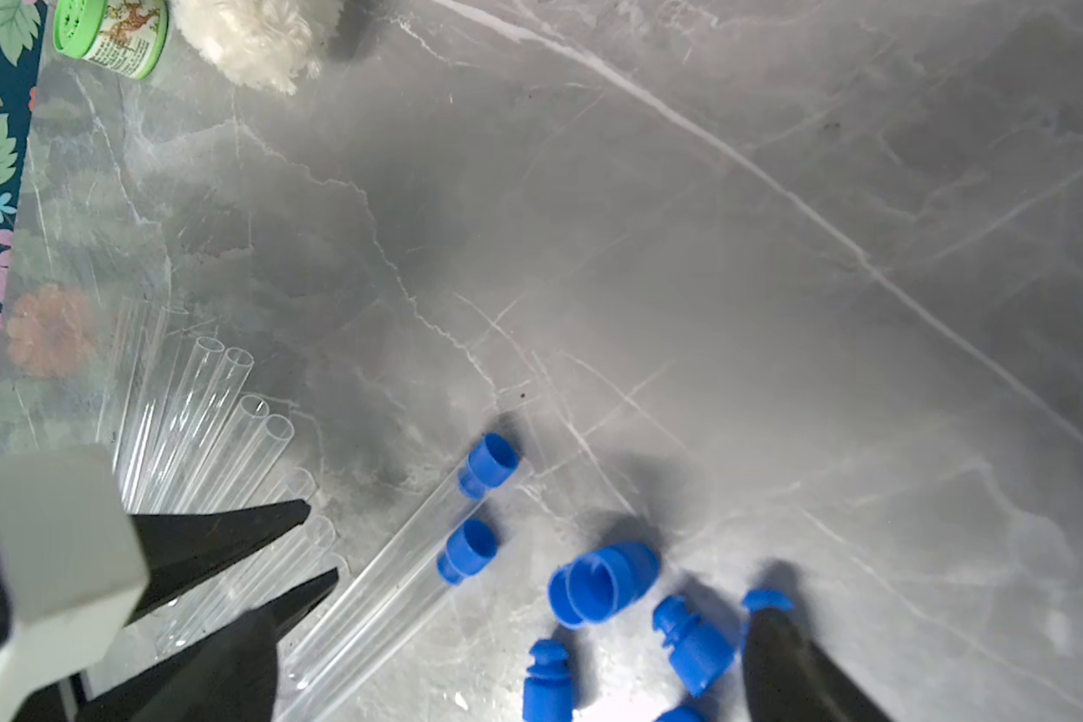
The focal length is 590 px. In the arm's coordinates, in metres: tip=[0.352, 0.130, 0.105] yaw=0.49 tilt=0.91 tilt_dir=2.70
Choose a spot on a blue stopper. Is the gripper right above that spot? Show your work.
Blue stopper: at (701, 653)
Spot straight below the gripper: (696, 562)
Gap right in the image ~ 0.004 m
Gap up in the image ~ -0.019 m
Image right, in the arm's axes = (cos(yaw), sin(yaw)) = (cos(0.49), sin(0.49)) = (0.882, 0.471)
Image up, in the arm's axes = (-sin(yaw), cos(yaw)) = (-0.471, 0.882)
Move = gap right * image right + gap up * image up = 0.004 * (0.882, 0.471) + (-0.019) * (-0.471, 0.882) = (0.012, -0.015) m
New position = tip + move = (0.352, 0.130) + (0.012, -0.015) = (0.364, 0.115) m
Distance to move = sqrt(0.012**2 + (-0.015)**2) = 0.019 m
Lined up (within 0.02 m)? 0.019 < 0.02, so yes
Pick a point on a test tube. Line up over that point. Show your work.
Test tube: at (399, 563)
Spot straight below the gripper: (696, 562)
Gap right in the image ~ -0.118 m
Gap up in the image ~ -0.013 m
Image right, in the arm's axes = (cos(yaw), sin(yaw)) = (cos(0.49), sin(0.49)) = (0.882, 0.471)
Image up, in the arm's axes = (-sin(yaw), cos(yaw)) = (-0.471, 0.882)
Move = gap right * image right + gap up * image up = -0.118 * (0.882, 0.471) + (-0.013) * (-0.471, 0.882) = (-0.098, -0.067) m
New position = tip + move = (0.352, 0.130) + (-0.098, -0.067) = (0.254, 0.063) m
Distance to move = sqrt((-0.098)**2 + (-0.067)**2) = 0.119 m
Lined up before moving (within 0.02 m)? 0.119 >= 0.02, so no
